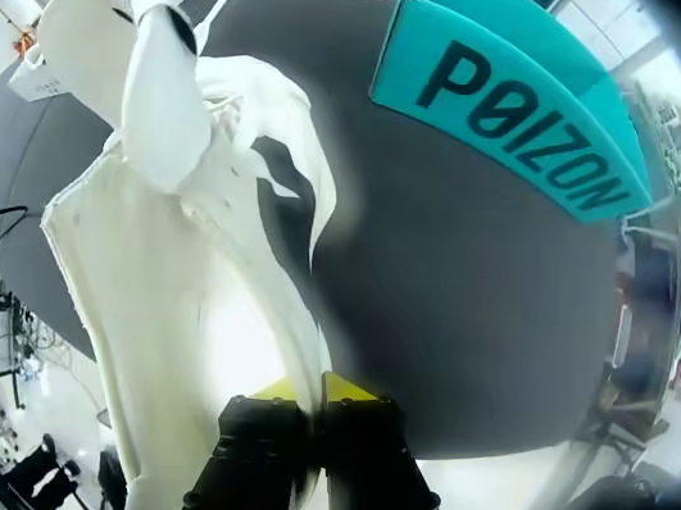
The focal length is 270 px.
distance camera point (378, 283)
approximately 26.3 centimetres

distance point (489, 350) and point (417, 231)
approximately 16.7 centimetres

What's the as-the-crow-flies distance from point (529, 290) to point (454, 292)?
approximately 12.4 centimetres

